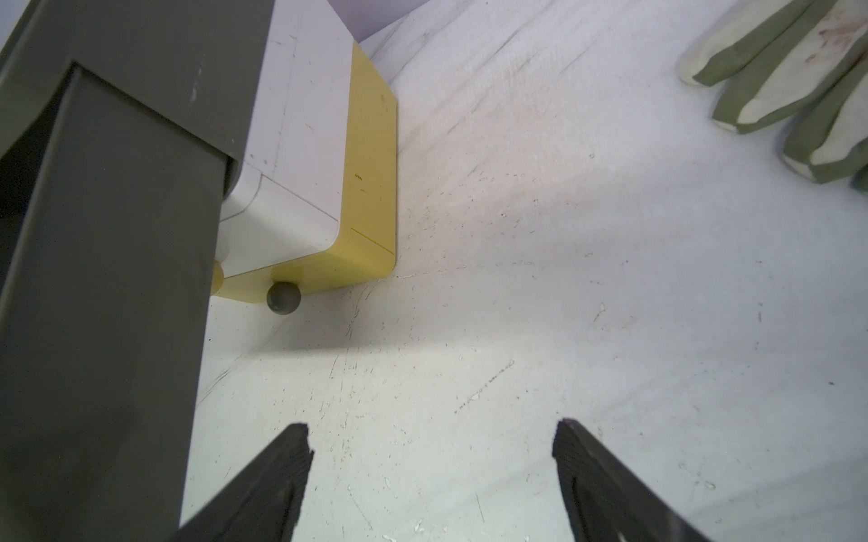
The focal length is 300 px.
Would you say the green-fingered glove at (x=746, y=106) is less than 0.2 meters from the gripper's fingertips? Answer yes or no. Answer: no
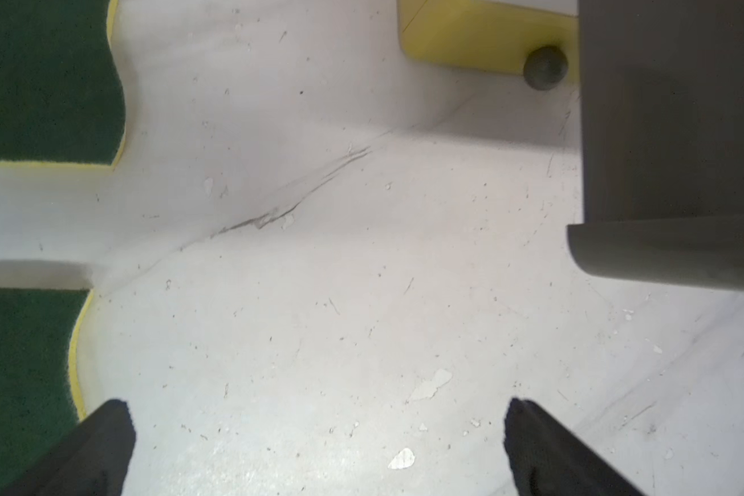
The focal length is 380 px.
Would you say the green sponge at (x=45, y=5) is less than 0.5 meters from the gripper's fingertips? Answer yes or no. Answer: yes
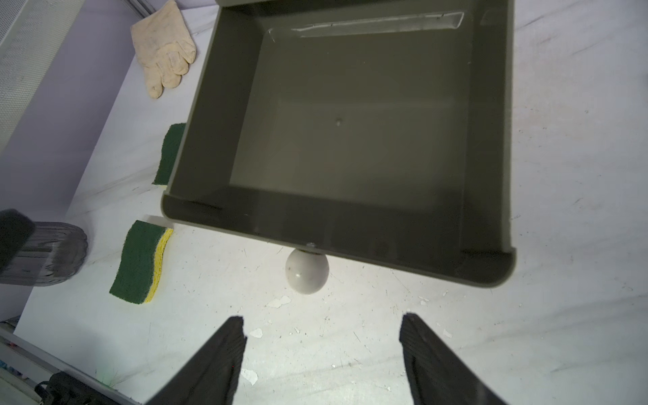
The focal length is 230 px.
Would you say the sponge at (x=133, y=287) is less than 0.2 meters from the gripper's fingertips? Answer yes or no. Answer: no
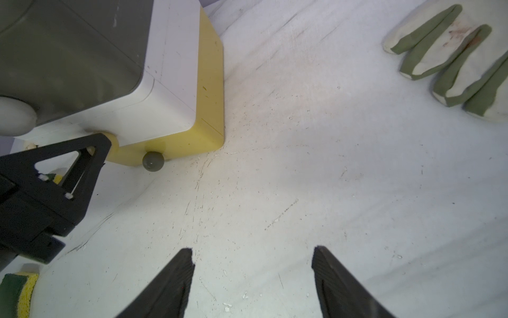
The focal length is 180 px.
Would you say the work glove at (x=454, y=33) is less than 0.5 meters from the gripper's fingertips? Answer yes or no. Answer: yes
